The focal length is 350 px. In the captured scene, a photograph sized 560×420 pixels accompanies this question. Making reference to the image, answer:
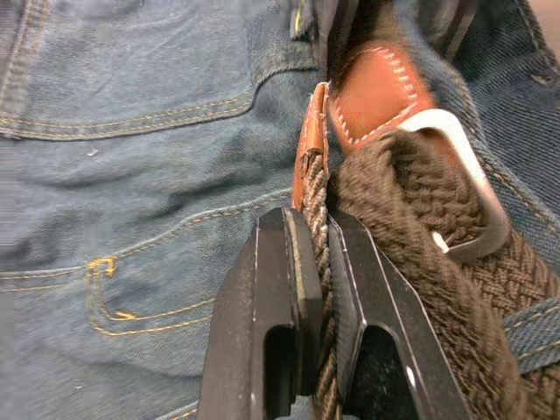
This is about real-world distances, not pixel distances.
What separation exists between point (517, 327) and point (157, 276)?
0.128m

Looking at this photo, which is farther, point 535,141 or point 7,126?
point 7,126

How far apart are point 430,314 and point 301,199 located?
37mm

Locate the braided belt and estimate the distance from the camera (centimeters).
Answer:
[411, 262], 7.5 centimeters

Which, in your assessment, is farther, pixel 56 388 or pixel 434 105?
pixel 56 388

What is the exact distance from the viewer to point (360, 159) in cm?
8.7

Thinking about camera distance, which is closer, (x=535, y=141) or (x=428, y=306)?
(x=428, y=306)

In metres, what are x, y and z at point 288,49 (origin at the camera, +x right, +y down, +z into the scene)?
(0.004, -0.074, 0.160)

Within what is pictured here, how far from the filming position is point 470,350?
6.7cm

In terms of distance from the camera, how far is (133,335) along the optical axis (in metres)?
0.141

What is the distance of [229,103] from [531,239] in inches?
5.36

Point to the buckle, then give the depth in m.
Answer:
(477, 188), 0.090 m

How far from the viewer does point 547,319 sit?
77 mm

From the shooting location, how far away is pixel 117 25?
0.216m

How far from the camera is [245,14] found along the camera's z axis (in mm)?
189

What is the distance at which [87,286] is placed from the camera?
0.153m

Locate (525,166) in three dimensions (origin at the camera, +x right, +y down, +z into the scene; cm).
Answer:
(8.9, -1.5, 12.4)

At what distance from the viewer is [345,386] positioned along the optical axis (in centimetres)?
6.1

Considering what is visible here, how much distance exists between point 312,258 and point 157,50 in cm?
18.9
